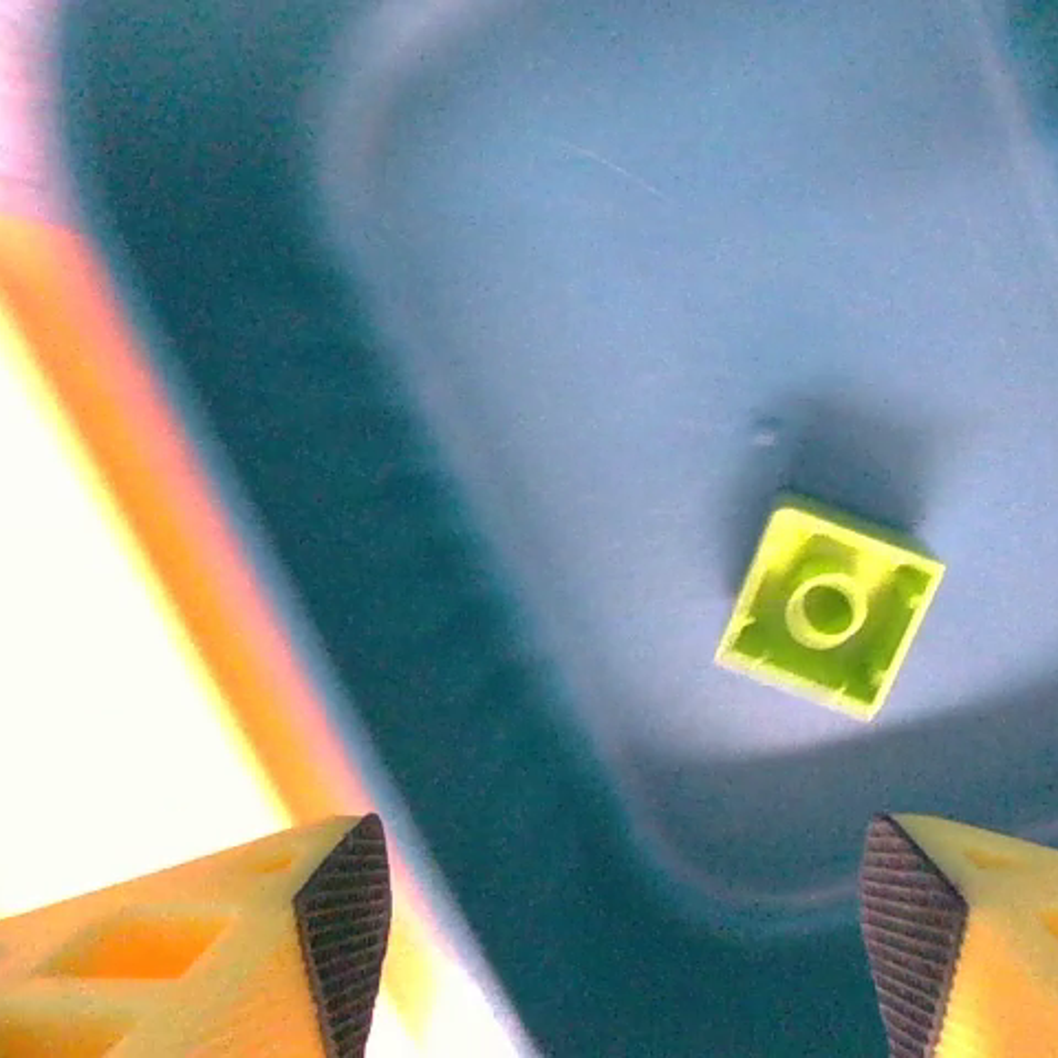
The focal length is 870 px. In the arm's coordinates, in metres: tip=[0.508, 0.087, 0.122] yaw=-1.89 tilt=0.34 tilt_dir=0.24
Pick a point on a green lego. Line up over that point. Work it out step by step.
Green lego: at (836, 596)
Spot straight below the gripper: (707, 618)
Gap right in the picture ~ 0.026 m
Gap up in the picture ~ 0.010 m
Picture right, in the arm's axes = (cos(yaw), sin(yaw)) = (cos(-1.89), sin(-1.89)) = (-0.314, -0.949)
Picture up, in the arm's axes = (-sin(yaw), cos(yaw)) = (0.949, -0.314)
Move = gap right * picture right + gap up * picture up = 0.026 * (-0.314, -0.949) + 0.010 * (0.949, -0.314) = (0.001, -0.028) m
New position = tip + move = (0.508, 0.087) + (0.001, -0.028) = (0.509, 0.059) m
Distance to move = sqrt(0.001**2 + (-0.028)**2) = 0.028 m
Lined up before moving (within 0.02 m)? 0.028 >= 0.02, so no
